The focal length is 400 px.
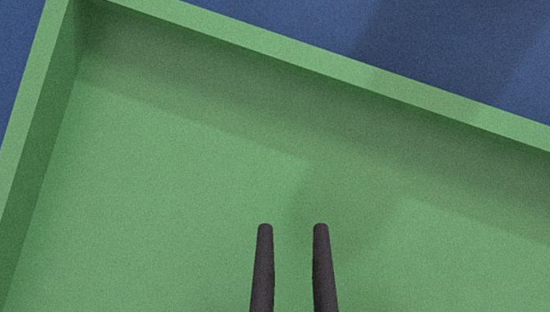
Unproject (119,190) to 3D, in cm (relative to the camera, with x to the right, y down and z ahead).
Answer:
(-5.5, 1.2, 14.3)

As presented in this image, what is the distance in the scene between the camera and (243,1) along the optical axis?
142mm

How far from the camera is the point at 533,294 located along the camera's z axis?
0.442ft

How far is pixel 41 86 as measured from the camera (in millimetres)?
128

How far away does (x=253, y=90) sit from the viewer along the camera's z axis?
0.457 feet

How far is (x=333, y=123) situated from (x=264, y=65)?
3.1 cm

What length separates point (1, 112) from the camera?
0.488ft

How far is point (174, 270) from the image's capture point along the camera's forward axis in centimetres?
14.3

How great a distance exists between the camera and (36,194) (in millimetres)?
144

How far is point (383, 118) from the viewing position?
0.14m

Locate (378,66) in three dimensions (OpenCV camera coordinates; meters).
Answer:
(0.036, -0.031, 0.139)

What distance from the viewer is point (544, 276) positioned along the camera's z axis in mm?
134

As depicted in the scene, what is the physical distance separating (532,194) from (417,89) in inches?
2.21

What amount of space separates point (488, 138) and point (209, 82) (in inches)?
3.72

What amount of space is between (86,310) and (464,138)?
5.73 inches

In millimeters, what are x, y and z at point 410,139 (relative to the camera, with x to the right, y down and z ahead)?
(46, -6, 136)
